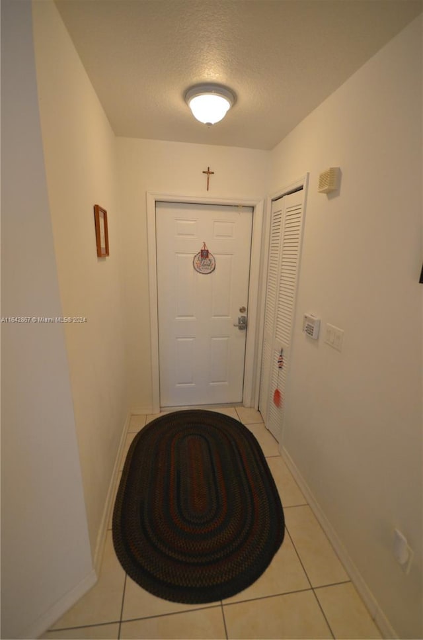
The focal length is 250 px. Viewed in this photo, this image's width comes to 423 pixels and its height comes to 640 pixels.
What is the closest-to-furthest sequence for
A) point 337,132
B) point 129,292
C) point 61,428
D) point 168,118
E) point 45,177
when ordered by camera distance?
1. point 45,177
2. point 61,428
3. point 337,132
4. point 168,118
5. point 129,292

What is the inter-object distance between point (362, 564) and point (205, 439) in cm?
124

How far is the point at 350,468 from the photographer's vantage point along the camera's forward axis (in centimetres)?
127

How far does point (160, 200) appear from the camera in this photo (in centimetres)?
208

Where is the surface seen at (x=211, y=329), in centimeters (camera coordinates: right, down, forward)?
(0, 9, 246)

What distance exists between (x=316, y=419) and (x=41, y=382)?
57.5 inches

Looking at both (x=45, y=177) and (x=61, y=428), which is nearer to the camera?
(x=45, y=177)

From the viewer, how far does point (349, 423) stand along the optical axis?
1271 mm

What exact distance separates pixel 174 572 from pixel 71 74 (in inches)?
90.6

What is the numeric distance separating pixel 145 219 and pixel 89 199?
83cm

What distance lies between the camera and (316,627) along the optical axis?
3.53ft

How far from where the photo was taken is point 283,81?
1.28 m

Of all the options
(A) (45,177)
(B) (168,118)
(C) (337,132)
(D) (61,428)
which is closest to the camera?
(A) (45,177)

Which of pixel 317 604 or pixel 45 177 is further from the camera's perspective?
pixel 317 604

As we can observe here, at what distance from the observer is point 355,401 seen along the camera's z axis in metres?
1.23

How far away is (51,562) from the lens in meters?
1.08

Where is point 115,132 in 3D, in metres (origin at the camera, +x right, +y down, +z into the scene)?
(-0.70, -1.38, 1.88)

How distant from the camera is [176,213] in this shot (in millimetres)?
2170

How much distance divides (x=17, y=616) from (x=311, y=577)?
1.28m

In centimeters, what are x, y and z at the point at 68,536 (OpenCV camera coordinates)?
(-63, 94, 111)

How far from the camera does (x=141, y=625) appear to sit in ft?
3.52

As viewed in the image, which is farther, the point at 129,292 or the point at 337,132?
the point at 129,292

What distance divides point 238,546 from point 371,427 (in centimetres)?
96
